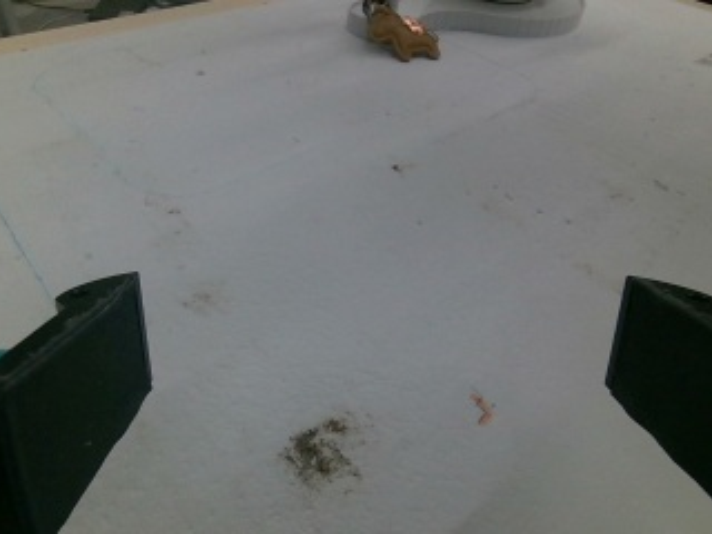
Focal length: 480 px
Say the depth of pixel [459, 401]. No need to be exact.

Its depth is about 17 cm.

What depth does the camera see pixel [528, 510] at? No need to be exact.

Close to 14 cm.

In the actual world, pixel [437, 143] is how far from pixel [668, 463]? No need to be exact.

About 19 cm, straight-line.

